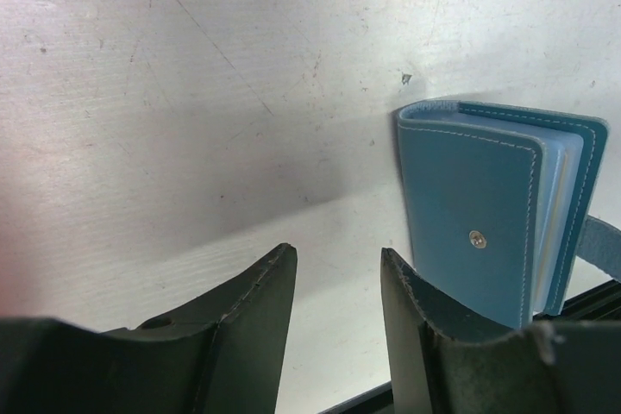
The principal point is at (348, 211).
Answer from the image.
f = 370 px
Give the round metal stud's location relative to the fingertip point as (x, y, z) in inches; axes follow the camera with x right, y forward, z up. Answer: (2.4, 0.4, 0.2)
